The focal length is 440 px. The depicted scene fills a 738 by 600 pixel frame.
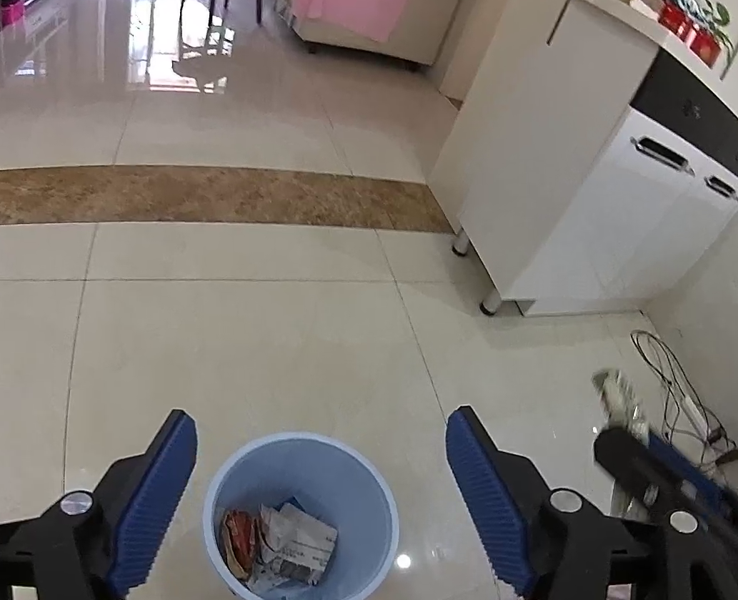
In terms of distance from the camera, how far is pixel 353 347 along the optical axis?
986 millimetres

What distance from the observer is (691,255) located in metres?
1.256

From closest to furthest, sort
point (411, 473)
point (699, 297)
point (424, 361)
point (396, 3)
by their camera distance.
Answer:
1. point (411, 473)
2. point (424, 361)
3. point (699, 297)
4. point (396, 3)

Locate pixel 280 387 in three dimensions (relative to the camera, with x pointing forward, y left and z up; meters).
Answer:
(0.862, 0.176, -0.176)

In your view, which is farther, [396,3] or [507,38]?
[396,3]

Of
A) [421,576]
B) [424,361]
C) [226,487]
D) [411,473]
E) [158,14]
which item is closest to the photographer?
[226,487]

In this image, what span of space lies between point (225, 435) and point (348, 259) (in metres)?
0.581

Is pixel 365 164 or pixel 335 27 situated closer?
pixel 365 164

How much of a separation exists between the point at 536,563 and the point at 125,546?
0.079 m

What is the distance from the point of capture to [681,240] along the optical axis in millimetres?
1156

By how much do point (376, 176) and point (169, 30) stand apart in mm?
1672

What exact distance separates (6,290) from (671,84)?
151.6 centimetres

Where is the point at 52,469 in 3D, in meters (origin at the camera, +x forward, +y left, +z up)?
(0.588, 0.550, -0.304)

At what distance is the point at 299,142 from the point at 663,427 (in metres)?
1.582

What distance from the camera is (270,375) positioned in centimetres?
87.3

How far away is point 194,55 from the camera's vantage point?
1.812m

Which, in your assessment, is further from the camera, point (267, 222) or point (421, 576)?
point (267, 222)

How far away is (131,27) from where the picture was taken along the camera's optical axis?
1.939 metres

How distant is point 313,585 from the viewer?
1.959ft

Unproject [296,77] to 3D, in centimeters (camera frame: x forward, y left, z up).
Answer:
(189.3, 32.5, 105.9)

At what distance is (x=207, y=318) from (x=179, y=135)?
78.3cm

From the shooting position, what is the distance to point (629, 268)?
3.950ft

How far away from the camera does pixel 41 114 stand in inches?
47.31
